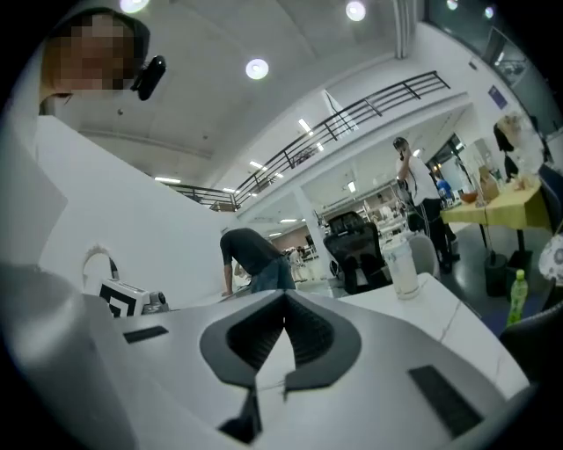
foreground pick, point (204, 233) vs point (250, 251) - Point (250, 251)
point (308, 169) observed depth - 10.6 feet
z offset point (180, 159) from point (336, 243) - 11.2 feet
more distant: point (221, 265) or point (164, 226) - Point (221, 265)
